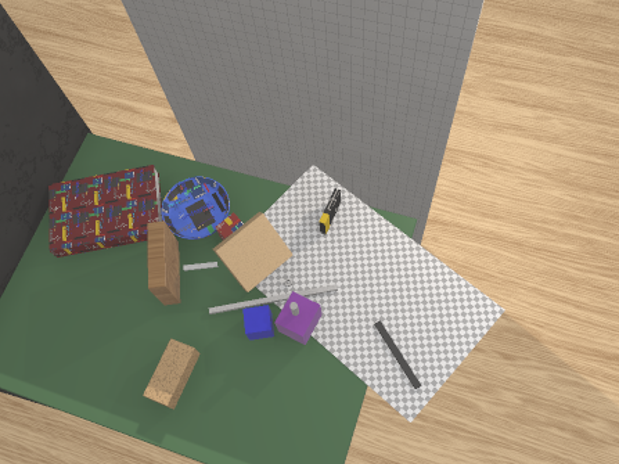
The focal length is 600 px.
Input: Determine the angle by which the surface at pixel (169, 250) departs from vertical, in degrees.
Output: 2
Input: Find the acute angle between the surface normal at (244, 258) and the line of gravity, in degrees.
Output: 40
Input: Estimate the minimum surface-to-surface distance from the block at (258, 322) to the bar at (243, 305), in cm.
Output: 1.6
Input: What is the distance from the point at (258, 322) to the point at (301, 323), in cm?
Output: 7.8
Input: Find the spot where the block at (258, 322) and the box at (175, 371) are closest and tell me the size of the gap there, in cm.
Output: 9.1
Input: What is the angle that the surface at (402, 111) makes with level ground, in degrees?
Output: 90
